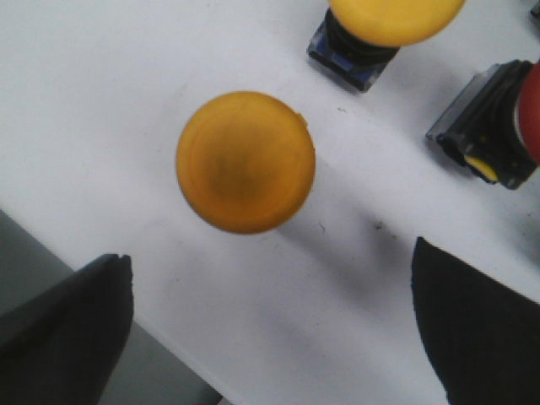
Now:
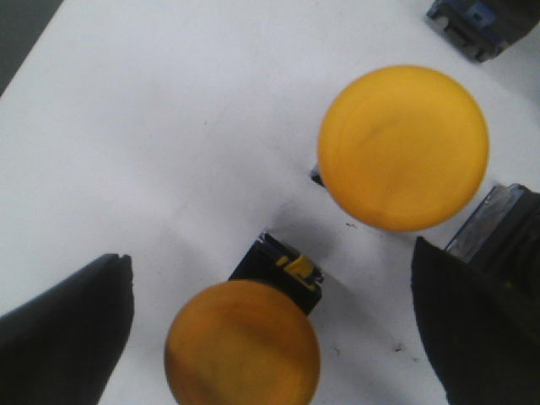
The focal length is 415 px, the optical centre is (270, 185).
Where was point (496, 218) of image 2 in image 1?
[476, 92]
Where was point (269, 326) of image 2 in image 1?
[273, 126]
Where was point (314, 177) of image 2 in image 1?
[311, 53]
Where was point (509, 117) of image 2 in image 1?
[492, 12]
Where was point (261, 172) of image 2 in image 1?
[259, 57]
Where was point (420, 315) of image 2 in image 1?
on the gripper
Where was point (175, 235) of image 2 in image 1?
[174, 116]
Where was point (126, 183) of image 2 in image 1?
[128, 63]
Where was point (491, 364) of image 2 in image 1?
on the gripper
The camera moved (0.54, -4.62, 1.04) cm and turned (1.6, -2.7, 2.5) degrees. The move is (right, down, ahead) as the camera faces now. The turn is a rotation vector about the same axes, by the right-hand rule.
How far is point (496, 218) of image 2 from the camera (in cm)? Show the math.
In image 1: (476, 92)
Lens distortion: small
Corrected for the turn = (476, 92) rotated by (-1.6, 2.7, -2.5) degrees = (495, 92)
Parallax in y = 92 - 218 = -126 px
Pixels from centre = 92 - 185 = -93 px
Depth = (focal length * move down - pixels from centre * move ahead) / parallax = (415 * (-4.62) - (-93) * 1.04) / (-126) = (-1917.3 - (-96.72)) / (-126) = -1820.58 / (-126) = 14.4 cm
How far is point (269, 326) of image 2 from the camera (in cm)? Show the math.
In image 1: (273, 126)
Lens distortion: small
Corrected for the turn = (273, 126) rotated by (-1.6, 2.7, -2.5) degrees = (290, 137)
Parallax in y = 137 - 326 = -189 px
Pixels from centre = 137 - 185 = -48 px
Depth = (focal length * move down - pixels from centre * move ahead) / parallax = (415 * (-4.62) - (-48) * 1.04) / (-189) = (-1917.3 - (-49.92)) / (-189) = -1867.38 / (-189) = 9.9 cm
